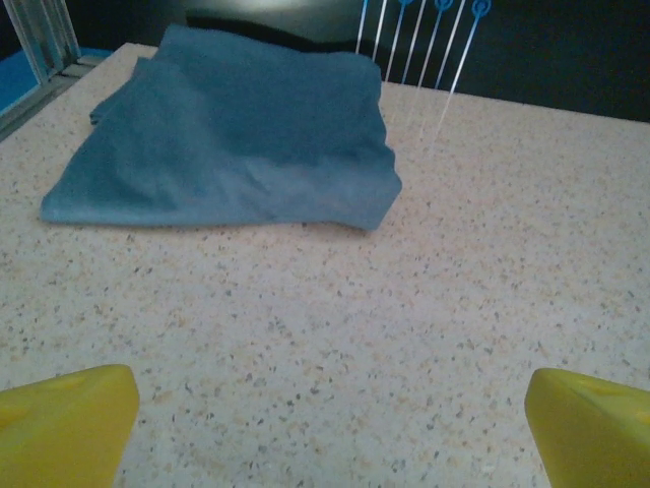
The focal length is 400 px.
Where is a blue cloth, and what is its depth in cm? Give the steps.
Location: (231, 129)
Edge pixels: (97, 125), (384, 129)
Span in pixels = √((384 − 97)² + (129 − 125)²) = 287 px
Real span ≈ 19.4 cm
Depth = focal length × real span ÷ span in pixels = 400 × 19.4 ÷ 287 = 27.0 cm
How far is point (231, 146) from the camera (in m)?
0.236
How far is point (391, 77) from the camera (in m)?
0.428
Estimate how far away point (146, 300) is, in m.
0.202
